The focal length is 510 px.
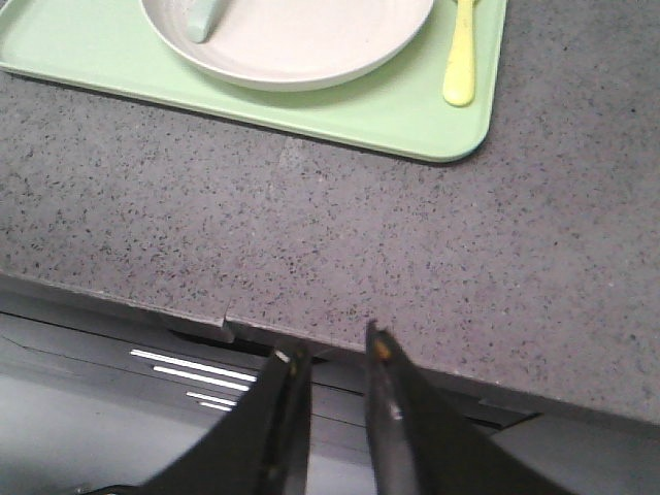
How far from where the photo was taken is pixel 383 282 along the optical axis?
30.4cm

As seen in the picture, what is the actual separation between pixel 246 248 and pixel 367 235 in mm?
76

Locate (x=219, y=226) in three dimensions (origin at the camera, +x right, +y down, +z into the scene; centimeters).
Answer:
(-6.8, -0.6, 32.1)

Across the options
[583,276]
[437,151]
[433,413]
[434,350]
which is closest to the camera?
[433,413]

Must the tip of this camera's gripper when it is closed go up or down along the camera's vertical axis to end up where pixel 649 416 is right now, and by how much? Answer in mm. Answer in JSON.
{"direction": "down", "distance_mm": 64}

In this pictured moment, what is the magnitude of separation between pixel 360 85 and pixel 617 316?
0.737ft

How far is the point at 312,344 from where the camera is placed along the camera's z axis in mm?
294

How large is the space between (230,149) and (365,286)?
13.4cm

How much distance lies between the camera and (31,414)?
0.994m

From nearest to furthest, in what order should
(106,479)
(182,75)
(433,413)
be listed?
(433,413), (182,75), (106,479)

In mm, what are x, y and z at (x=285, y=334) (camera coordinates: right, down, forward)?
(-24, 57, 293)

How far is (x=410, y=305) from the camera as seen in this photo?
29.7cm

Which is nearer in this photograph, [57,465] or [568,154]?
[568,154]

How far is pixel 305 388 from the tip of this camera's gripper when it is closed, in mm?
14

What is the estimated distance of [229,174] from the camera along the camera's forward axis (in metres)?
0.338

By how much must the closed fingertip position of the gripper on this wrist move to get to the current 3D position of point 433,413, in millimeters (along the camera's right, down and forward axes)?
(14, -4, -36)

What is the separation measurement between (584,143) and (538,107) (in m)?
0.040

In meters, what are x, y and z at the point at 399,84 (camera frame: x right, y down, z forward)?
(0.053, -0.111, 0.372)

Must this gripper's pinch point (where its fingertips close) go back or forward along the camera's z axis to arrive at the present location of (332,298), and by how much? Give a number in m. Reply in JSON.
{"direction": "forward", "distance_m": 0.183}

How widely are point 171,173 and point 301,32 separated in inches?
6.00

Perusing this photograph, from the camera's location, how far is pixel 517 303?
0.298 m

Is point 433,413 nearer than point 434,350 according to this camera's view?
Yes

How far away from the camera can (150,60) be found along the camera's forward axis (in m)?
0.380

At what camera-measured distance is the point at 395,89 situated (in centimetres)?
36.9

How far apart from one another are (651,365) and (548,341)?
0.183ft

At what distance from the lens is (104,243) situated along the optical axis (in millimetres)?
315

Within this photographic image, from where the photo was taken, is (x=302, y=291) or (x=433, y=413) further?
(x=302, y=291)
